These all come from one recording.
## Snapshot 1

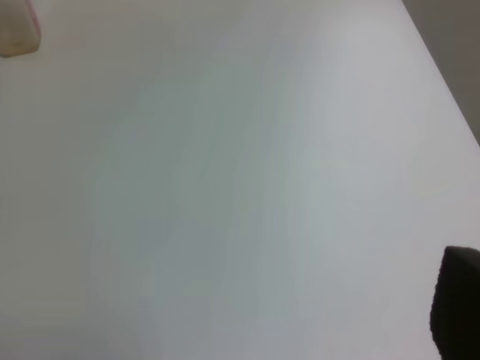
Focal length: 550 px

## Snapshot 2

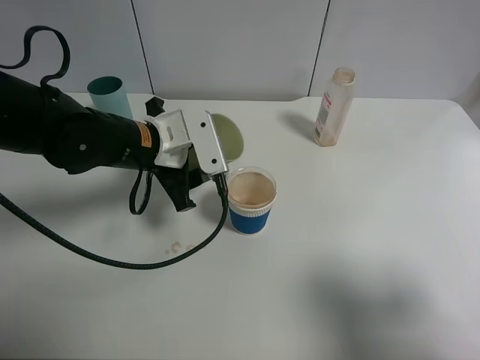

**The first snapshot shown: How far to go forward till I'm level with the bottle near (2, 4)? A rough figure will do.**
38 centimeters.

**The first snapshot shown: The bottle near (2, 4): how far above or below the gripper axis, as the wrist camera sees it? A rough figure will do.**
Up 2 centimeters.

